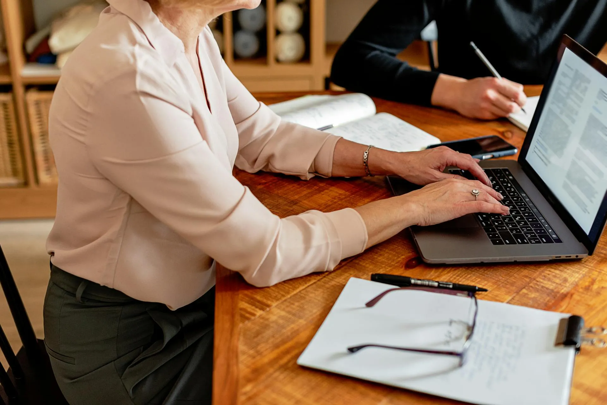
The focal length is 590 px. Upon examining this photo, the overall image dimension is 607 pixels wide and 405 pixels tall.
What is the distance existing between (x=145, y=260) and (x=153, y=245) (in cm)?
3

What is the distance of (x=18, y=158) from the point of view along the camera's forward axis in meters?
2.64

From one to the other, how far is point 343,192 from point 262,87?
1.61m

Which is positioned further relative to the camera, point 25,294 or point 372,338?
point 25,294

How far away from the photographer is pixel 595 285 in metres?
0.89

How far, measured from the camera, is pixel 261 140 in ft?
4.12

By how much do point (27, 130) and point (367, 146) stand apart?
1.90 metres

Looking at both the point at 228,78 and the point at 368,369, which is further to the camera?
the point at 228,78

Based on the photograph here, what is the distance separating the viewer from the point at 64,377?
1036 mm

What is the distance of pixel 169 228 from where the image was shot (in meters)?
0.96

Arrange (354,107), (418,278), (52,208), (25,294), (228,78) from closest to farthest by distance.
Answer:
(418,278), (228,78), (354,107), (25,294), (52,208)

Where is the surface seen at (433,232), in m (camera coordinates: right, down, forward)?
(0.22, 0.05, 1.00)

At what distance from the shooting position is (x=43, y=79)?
2518 mm

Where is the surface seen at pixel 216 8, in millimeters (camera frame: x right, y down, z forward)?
(-141, -313, 958)

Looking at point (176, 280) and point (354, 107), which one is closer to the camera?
point (176, 280)

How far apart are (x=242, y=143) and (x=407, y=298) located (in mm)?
572

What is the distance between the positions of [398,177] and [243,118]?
13.8 inches

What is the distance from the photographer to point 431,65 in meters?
2.29

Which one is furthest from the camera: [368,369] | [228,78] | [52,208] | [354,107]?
[52,208]

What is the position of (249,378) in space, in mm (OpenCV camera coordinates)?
(-65, 212, 711)

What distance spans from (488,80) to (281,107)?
1.74ft

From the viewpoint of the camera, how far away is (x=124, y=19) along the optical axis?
0.88 meters

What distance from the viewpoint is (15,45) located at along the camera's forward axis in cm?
249
